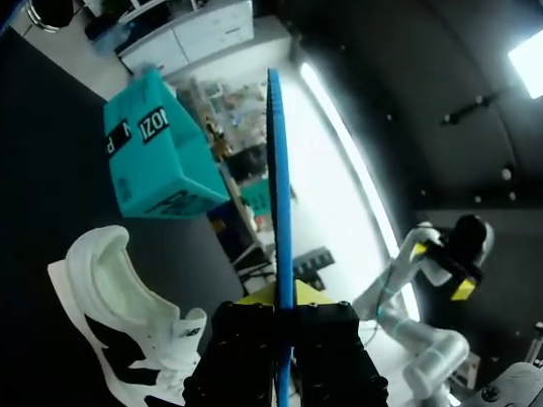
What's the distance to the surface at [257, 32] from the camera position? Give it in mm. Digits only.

2729

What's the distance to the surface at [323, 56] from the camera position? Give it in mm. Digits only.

3011

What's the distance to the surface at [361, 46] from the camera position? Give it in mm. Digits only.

2315

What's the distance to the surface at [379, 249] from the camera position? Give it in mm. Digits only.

3231

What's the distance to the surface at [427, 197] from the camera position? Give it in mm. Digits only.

2622

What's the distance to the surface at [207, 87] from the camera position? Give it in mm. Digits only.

3142

